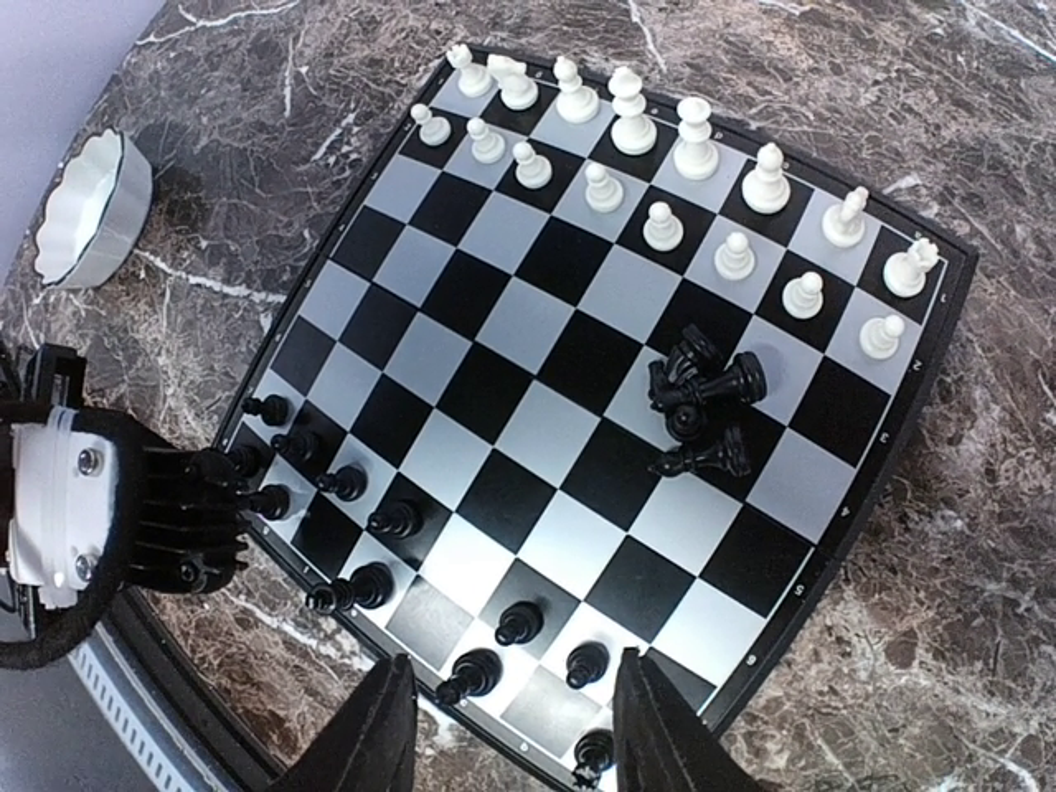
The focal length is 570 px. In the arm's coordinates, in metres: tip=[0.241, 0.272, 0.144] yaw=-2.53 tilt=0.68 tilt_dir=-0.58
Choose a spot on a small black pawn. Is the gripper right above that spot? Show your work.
Small black pawn: at (479, 669)
Spot straight below the gripper: (606, 587)
Gap right in the image: about -0.049 m
Gap up in the image: about -0.034 m
Image right, in the arm's axes = (cos(yaw), sin(yaw)) = (cos(-2.53), sin(-2.53)) = (-0.819, -0.574)
Image up, in the arm's axes = (-sin(yaw), cos(yaw)) = (0.574, -0.819)
Move = gap right * image right + gap up * image up = -0.049 * (-0.819, -0.574) + (-0.034) * (0.574, -0.819) = (0.021, 0.056) m
Target = tip + move = (0.241, 0.272) + (0.021, 0.056) = (0.262, 0.328) m
Distance to move = sqrt(0.021^2 + 0.056^2) = 0.060 m
Lined up (within 0.02 m)? 0.060 >= 0.02, so no
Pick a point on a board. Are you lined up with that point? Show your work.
Board: at (471, 329)
Spot straight below the gripper: (606, 587)
Gap right in the image: about -0.056 m
Gap up in the image: about 0.105 m
Image right, in the arm's axes = (cos(yaw), sin(yaw)) = (cos(-2.53), sin(-2.53)) = (-0.819, -0.574)
Image up, in the arm's axes = (-sin(yaw), cos(yaw)) = (0.574, -0.819)
Move = gap right * image right + gap up * image up = -0.056 * (-0.819, -0.574) + 0.105 * (0.574, -0.819) = (0.106, -0.054) m
Target = tip + move = (0.241, 0.272) + (0.106, -0.054) = (0.347, 0.218) m
Distance to move = sqrt(0.106^2 + (-0.054)^2) = 0.119 m
Lined up (within 0.02 m)? 0.119 >= 0.02, so no
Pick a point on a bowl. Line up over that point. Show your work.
Bowl: at (111, 193)
Spot straight below the gripper: (606, 587)
Gap right in the image: about -0.330 m
Gap up in the image: about 0.236 m
Image right, in the arm's axes = (cos(yaw), sin(yaw)) = (cos(-2.53), sin(-2.53)) = (-0.819, -0.574)
Image up, in the arm's axes = (-sin(yaw), cos(yaw)) = (0.574, -0.819)
Move = gap right * image right + gap up * image up = -0.330 * (-0.819, -0.574) + 0.236 * (0.574, -0.819) = (0.406, -0.004) m
Target = tip + move = (0.241, 0.272) + (0.406, -0.004) = (0.647, 0.268) m
Distance to move = sqrt(0.406^2 + (-0.004)^2) = 0.406 m
Lined up before the move (within 0.02 m)? 0.406 >= 0.02, so no
